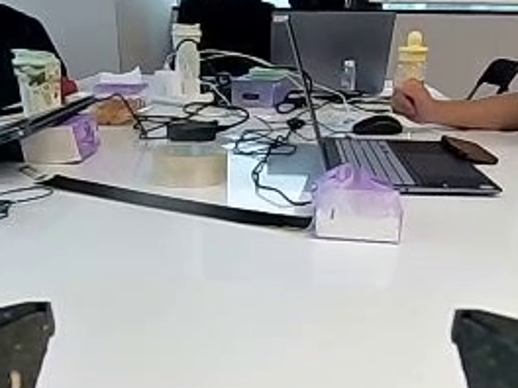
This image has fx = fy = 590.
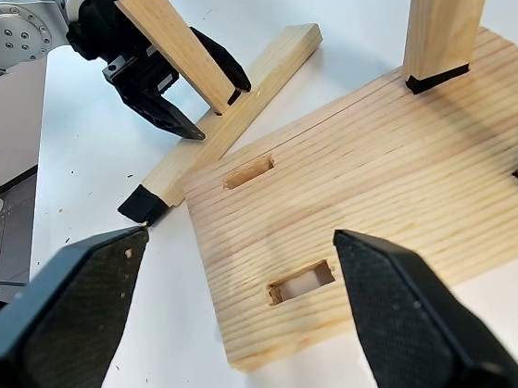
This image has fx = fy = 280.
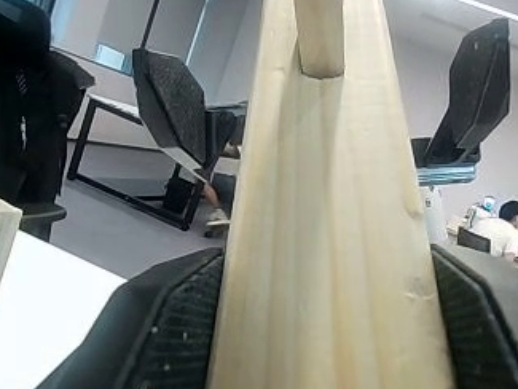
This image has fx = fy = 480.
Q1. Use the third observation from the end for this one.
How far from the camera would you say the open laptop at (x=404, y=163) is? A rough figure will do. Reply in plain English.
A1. That's 0.93 m.

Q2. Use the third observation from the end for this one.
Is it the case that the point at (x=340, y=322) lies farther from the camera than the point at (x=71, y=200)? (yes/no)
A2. no

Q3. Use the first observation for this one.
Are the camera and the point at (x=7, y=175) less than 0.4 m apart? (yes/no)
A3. no

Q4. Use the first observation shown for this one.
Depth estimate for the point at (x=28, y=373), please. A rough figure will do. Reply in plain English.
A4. The depth is 0.09 m.

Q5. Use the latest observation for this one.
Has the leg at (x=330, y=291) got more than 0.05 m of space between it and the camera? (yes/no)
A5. yes

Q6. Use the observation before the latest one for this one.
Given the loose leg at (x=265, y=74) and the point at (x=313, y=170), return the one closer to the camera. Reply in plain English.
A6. The point at (x=313, y=170) is nearer the lens.

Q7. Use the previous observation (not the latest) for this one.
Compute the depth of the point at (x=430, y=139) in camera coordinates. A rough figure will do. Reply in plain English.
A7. The point at (x=430, y=139) sits about 0.17 m away.

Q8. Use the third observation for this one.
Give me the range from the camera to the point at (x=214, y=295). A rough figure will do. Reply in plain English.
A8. Close to 0.08 m.

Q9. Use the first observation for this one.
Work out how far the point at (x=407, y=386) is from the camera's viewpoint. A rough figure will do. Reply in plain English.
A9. The camera is 0.39 m from the point at (x=407, y=386).

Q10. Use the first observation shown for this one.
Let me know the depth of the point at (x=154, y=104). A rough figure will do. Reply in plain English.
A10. The depth is 1.35 m.

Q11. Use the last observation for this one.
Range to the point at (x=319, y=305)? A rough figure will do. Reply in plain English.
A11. 0.08 m or so.

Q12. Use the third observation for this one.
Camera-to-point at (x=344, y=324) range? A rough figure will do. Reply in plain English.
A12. It's about 0.08 m away.

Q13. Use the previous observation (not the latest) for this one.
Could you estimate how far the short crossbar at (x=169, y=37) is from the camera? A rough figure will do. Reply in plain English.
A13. I'd say 0.20 m.

